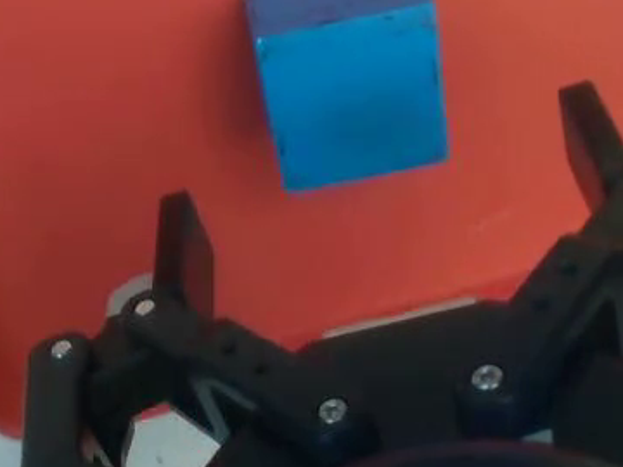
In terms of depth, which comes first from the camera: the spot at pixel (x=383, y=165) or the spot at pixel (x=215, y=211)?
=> the spot at pixel (x=383, y=165)
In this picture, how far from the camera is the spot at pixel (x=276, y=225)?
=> 37.8 cm
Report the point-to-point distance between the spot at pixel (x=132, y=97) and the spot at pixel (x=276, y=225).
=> 7.0 cm
